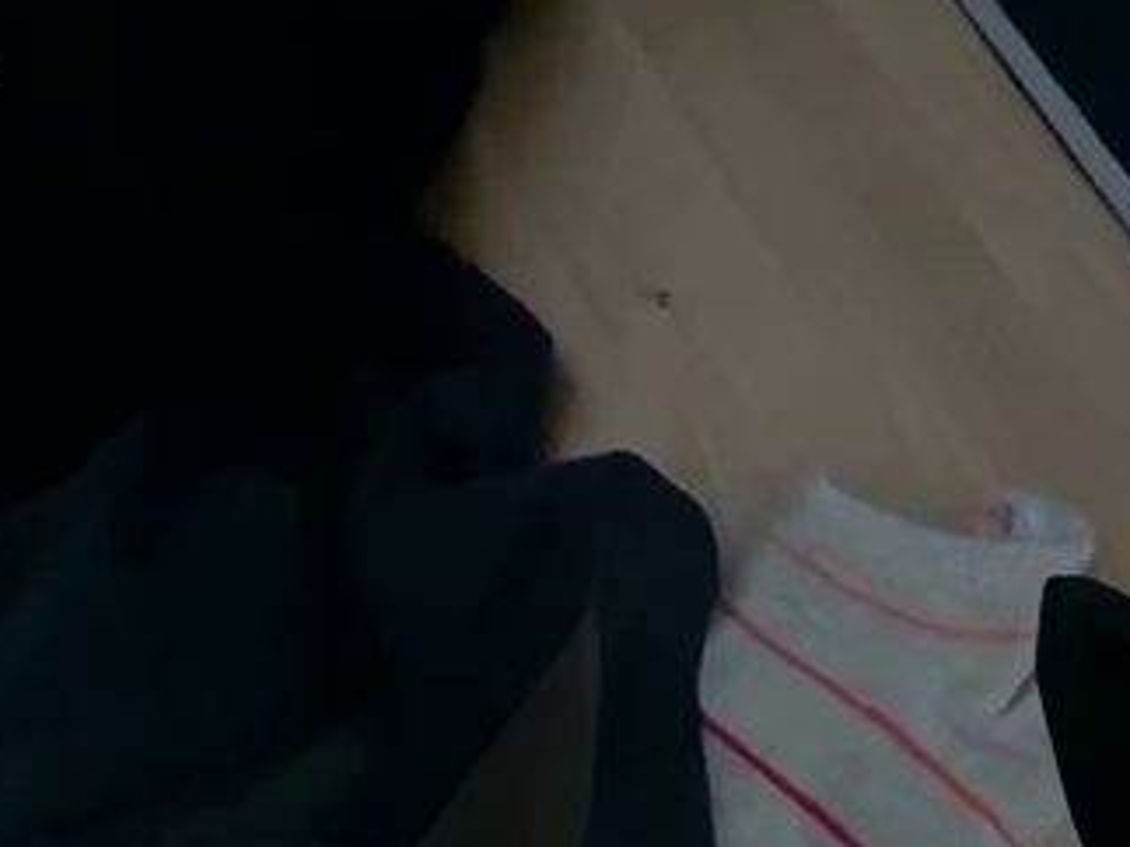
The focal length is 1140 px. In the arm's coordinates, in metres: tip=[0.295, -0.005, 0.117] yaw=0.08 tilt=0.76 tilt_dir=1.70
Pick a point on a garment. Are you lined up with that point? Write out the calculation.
Garment: pixel (886, 796)
Spot straight below the gripper: (799, 766)
Gap right in the image ~ 0.017 m
Gap up in the image ~ -0.005 m
Image right, in the arm's axes = (cos(yaw), sin(yaw)) = (cos(0.08), sin(0.08)) = (0.997, 0.080)
Image up, in the arm's axes = (-sin(yaw), cos(yaw)) = (-0.080, 0.997)
Move = gap right * image right + gap up * image up = 0.017 * (0.997, 0.080) + (-0.005) * (-0.080, 0.997) = (0.017, -0.004) m
New position = tip + move = (0.295, -0.005) + (0.017, -0.004) = (0.312, -0.009) m
Length of the move = sqrt(0.017**2 + (-0.004)**2) = 0.017 m
Lined up (within 0.02 m)? 0.017 < 0.02, so yes
